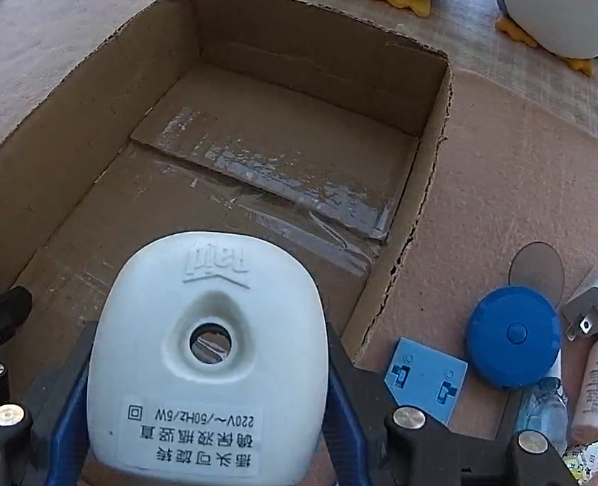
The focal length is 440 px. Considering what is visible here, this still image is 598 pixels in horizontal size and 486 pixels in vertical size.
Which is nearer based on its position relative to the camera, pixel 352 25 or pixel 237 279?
pixel 237 279

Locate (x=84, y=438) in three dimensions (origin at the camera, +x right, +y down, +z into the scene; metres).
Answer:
(-0.042, 0.042, 0.077)

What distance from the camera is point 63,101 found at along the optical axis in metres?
0.18

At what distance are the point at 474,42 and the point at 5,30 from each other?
0.41m

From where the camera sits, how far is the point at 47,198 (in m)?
0.19

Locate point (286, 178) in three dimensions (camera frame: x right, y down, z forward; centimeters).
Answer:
(-0.6, -3.4, 22.7)

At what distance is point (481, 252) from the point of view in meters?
0.22

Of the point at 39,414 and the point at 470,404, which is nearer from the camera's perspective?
the point at 39,414

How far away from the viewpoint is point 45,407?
0.230 ft

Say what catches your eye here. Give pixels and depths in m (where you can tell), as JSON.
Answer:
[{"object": "blue plate", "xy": [425, 377], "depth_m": 0.185}, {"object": "cardboard box", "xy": [431, 179]}, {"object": "tube", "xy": [594, 393]}, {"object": "blue round case", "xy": [513, 337], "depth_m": 0.185}]

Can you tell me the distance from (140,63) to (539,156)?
260 millimetres

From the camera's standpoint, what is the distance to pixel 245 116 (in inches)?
9.70

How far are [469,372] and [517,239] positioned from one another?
8.4 cm

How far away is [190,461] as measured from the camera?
69 millimetres

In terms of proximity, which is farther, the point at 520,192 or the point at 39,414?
the point at 520,192

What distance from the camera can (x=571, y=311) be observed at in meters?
0.20

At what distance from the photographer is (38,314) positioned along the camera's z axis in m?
0.18

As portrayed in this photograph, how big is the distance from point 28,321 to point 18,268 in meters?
0.03
